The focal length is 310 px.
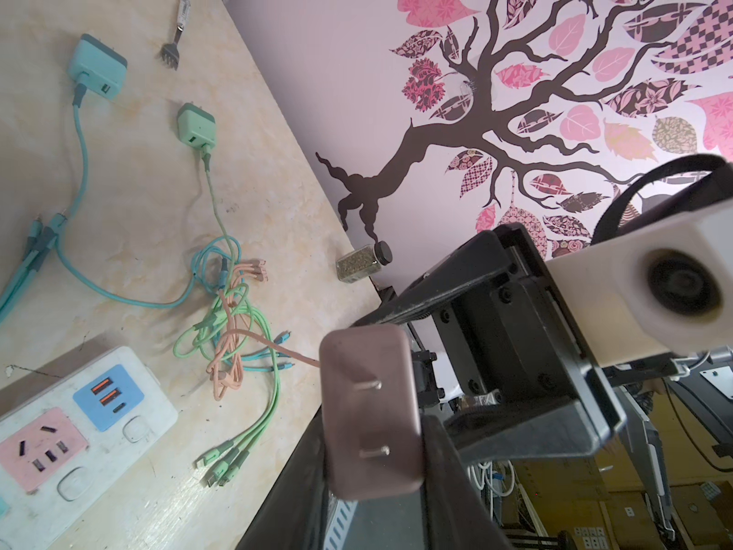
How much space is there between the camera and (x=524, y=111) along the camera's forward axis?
0.556 m

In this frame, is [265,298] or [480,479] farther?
[480,479]

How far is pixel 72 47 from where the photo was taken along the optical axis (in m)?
0.329

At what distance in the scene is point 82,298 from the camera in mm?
271

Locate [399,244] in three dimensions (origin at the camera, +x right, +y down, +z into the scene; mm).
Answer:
(81, -70, 738)

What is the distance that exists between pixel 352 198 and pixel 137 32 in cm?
44.9

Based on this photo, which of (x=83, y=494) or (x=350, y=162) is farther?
(x=350, y=162)

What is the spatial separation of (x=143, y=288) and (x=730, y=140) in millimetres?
855

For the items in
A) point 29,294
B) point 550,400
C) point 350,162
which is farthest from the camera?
point 350,162

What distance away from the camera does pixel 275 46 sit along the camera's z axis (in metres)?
0.663

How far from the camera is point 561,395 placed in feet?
0.438

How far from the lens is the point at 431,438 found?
0.083 metres

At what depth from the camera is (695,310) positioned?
92 millimetres

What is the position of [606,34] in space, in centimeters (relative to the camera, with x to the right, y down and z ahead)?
(39.2, -36.7, 47.9)

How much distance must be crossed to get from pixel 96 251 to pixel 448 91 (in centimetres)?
59.7

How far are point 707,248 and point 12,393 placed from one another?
0.382m

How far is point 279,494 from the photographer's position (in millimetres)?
66
